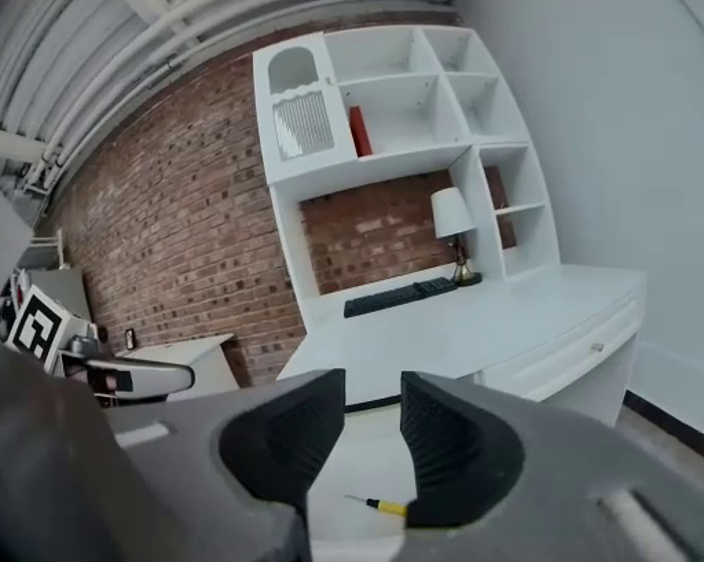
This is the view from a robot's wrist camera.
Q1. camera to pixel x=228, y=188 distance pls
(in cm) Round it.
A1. 93

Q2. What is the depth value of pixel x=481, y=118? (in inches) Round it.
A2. 27

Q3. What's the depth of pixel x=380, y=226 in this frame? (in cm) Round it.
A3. 91

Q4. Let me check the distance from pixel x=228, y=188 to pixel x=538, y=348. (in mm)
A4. 1300

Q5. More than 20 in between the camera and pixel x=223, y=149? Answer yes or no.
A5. Yes.

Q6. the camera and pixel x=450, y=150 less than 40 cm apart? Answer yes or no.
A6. No.

